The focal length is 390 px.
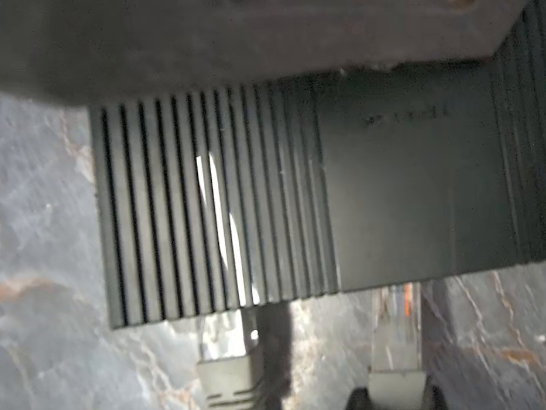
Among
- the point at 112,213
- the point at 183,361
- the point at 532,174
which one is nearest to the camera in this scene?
the point at 532,174

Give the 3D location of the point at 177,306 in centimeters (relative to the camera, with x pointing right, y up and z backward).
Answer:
(-1.8, -2.0, -9.3)

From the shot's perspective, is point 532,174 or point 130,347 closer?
point 532,174

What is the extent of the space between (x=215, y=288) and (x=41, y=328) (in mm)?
72

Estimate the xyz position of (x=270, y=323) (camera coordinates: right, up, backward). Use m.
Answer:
(0.001, -0.031, -0.117)

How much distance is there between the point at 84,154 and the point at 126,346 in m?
0.05

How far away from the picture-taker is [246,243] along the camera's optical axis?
90mm

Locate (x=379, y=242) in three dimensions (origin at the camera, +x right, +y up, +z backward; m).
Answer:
(0.023, -0.007, -0.082)

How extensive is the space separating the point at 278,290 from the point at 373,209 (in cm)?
2.5

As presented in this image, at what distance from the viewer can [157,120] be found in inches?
3.85

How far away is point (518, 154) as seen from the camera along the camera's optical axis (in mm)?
74

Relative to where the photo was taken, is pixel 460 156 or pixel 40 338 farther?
pixel 40 338

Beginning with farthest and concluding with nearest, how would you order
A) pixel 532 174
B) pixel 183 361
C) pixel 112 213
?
1. pixel 183 361
2. pixel 112 213
3. pixel 532 174

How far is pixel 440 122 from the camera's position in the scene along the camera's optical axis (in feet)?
0.26

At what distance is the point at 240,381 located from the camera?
102 millimetres

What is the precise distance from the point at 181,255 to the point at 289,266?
0.077 feet

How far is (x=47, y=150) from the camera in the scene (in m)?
0.14

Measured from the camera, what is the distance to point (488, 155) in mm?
76

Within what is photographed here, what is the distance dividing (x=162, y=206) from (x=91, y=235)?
4.7 centimetres

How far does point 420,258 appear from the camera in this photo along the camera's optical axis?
7.9cm

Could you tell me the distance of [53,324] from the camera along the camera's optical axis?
13.8 centimetres

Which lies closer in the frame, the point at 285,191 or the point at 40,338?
the point at 285,191

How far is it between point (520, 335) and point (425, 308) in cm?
2.7
